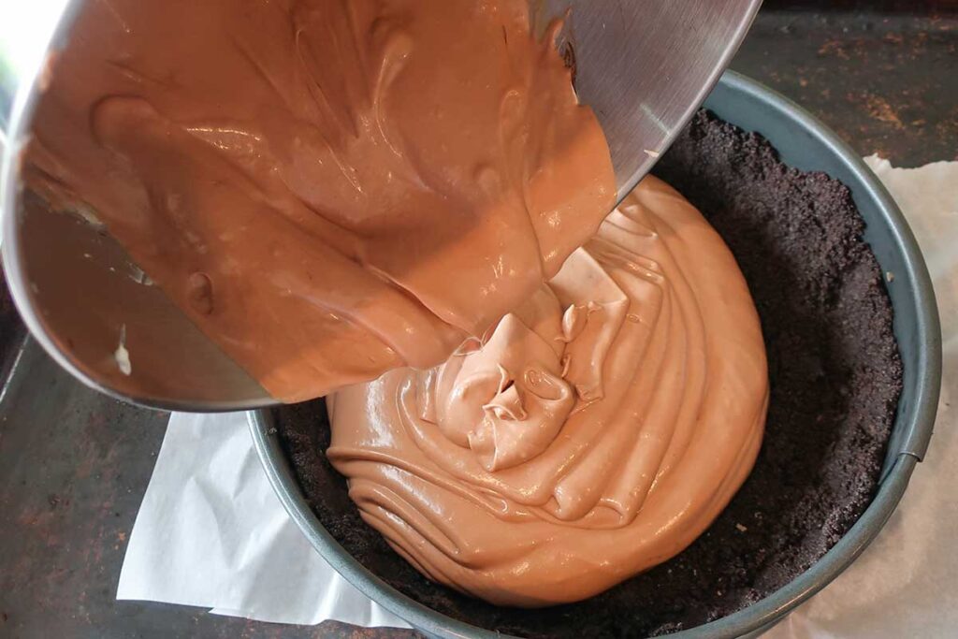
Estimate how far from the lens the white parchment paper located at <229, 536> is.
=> approximately 435 millimetres
